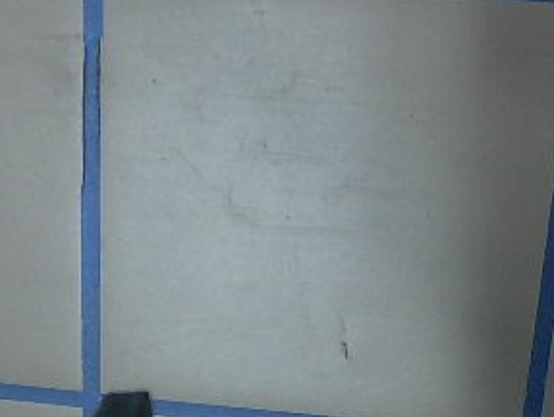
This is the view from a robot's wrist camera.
Let me check the distance from point 348,317 to point 497,224. Measure in centimeters.
9.2 cm
So how far away from us is point 6,203 in this picture, in centimeters?
48.6 cm
Depth to point 498,313, please. Measure in centimeters.
46.3 cm
how far is it point 6,203 to point 498,313
Measure in centimeters.
26.3 cm
